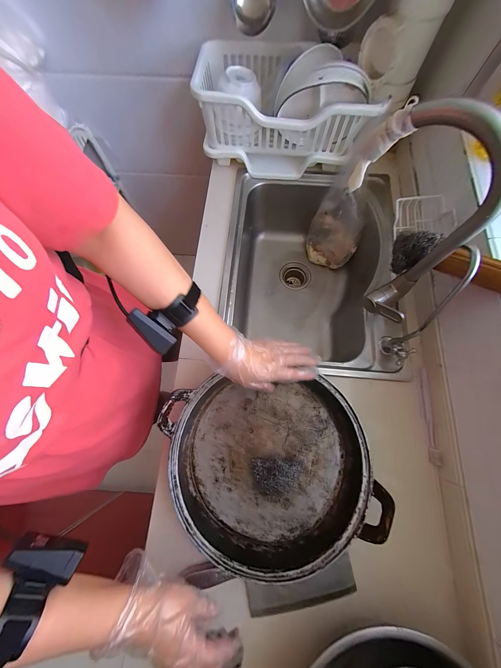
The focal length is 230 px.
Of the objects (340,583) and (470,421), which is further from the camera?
(470,421)

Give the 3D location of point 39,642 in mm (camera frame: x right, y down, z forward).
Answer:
(-214, 313, 232)

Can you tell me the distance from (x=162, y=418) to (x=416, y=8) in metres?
0.881

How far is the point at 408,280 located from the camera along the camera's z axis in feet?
1.435

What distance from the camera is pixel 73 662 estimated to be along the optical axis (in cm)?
40.7

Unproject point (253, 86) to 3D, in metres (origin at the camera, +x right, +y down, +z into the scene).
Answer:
(0.008, -0.606, 0.561)

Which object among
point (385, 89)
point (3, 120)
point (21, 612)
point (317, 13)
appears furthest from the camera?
point (385, 89)

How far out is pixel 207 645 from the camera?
303mm

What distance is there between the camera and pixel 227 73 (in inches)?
21.77

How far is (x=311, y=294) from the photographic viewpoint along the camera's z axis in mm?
774

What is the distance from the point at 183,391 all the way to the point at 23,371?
263mm

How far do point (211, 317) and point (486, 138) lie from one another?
370 millimetres

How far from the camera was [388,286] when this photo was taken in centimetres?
48.2

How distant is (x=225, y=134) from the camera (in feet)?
2.031

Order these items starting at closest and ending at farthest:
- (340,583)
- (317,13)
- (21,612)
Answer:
(21,612) < (340,583) < (317,13)

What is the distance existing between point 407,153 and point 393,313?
1.708 feet

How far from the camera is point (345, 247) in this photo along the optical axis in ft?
2.336

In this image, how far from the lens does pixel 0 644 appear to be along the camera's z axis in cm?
21.4

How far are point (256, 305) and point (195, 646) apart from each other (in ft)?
2.339

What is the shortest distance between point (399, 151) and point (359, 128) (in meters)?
0.192

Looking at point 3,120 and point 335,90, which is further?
point 335,90

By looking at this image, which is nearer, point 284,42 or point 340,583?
point 340,583

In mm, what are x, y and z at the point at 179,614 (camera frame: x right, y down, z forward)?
(-90, 355, 289)
